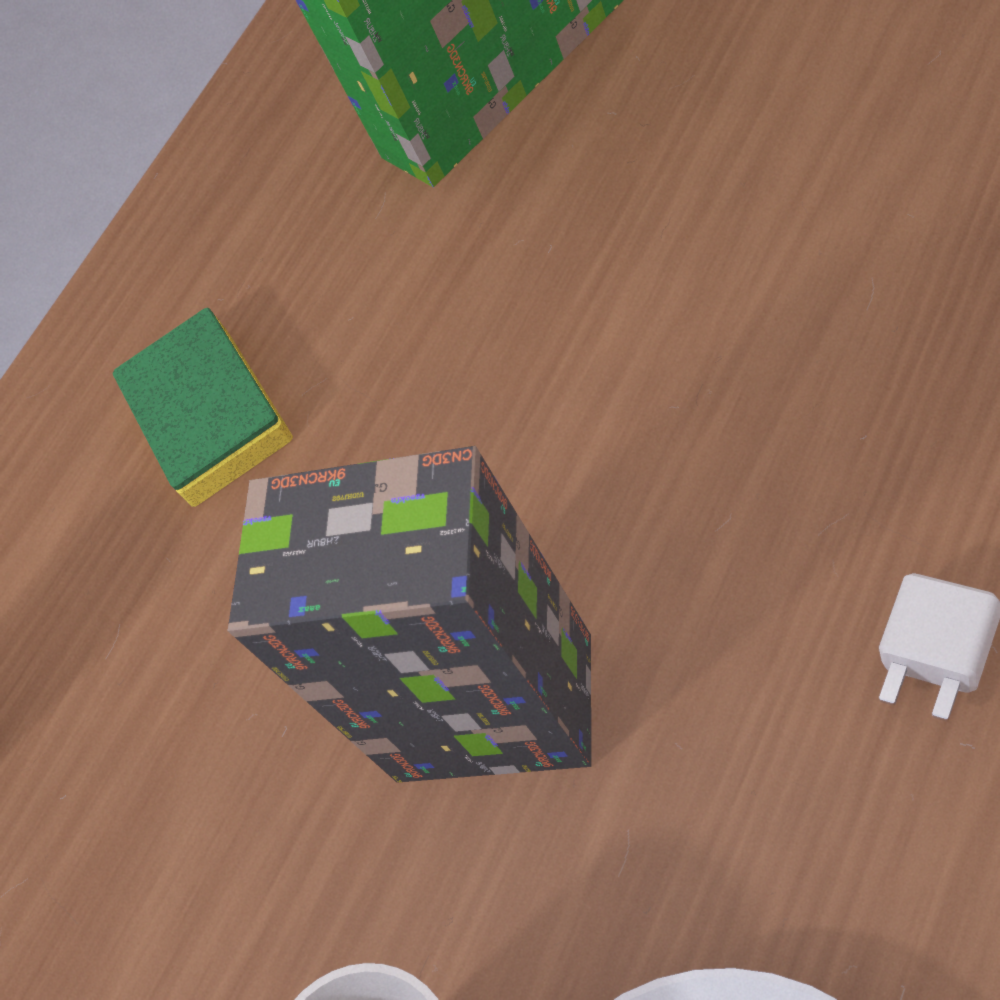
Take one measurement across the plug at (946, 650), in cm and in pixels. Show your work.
Actual size ~ 4.1 cm
Edges: (885, 630), (984, 663)
Size in the image = sqrt((984 - 885)**2 + (663 - 630)**2) = 104 px
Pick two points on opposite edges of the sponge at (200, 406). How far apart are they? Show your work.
Actual size ~ 6.9 cm
Edges: (147, 440), (253, 374)
Size in the image = sqrt((253 - 147)**2 + (440 - 374)**2) = 125 px
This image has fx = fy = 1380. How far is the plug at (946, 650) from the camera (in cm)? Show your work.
Distance = focal length * actual size / size in the image = 1380 * 4.1 / 104 = 54.4 cm
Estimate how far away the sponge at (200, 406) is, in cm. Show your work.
Distance = focal length * actual size / size in the image = 1380 * 6.9 / 125 = 76.2 cm
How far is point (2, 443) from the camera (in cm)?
83.6
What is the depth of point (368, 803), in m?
0.637
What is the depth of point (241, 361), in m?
0.772
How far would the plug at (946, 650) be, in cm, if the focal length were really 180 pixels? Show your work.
Distance = focal length * actual size / size in the image = 180 * 4.1 / 104 = 7.1 cm
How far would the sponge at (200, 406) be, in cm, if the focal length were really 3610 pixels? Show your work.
Distance = focal length * actual size / size in the image = 3610 * 6.9 / 125 = 199.3 cm
